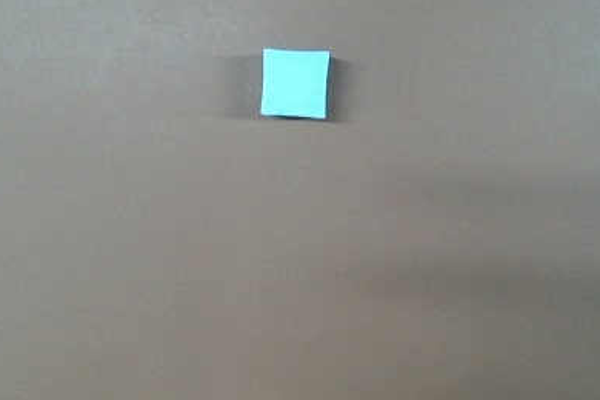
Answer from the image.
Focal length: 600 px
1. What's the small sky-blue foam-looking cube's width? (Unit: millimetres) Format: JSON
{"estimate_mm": 58}
